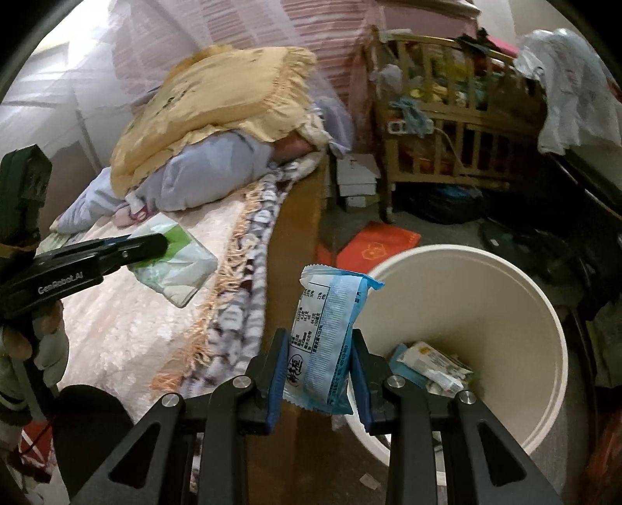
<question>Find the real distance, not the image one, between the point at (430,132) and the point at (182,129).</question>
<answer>about 31.4 inches</answer>
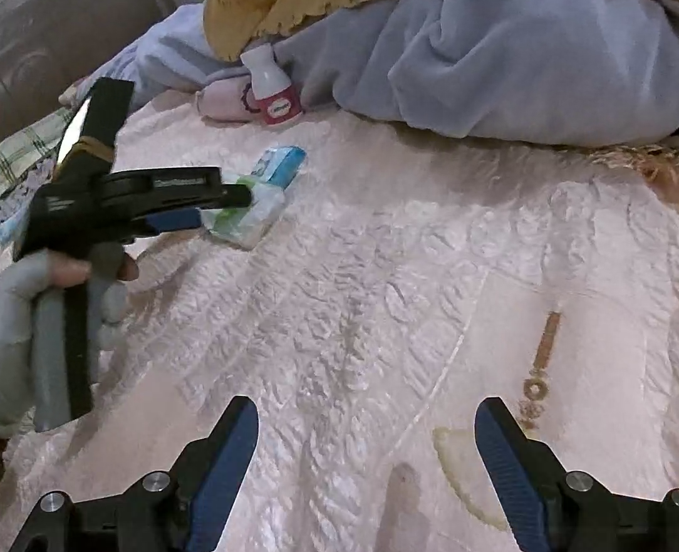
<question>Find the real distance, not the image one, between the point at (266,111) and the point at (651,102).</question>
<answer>about 16.1 inches</answer>
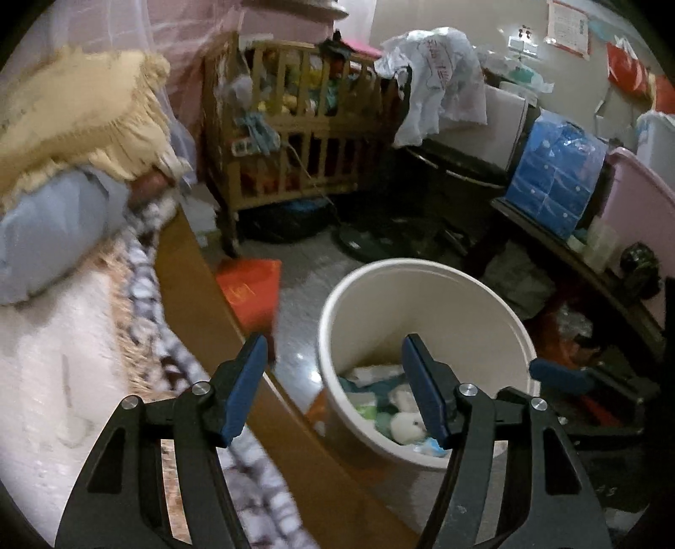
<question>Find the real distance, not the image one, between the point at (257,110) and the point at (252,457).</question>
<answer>about 35.5 inches</answer>
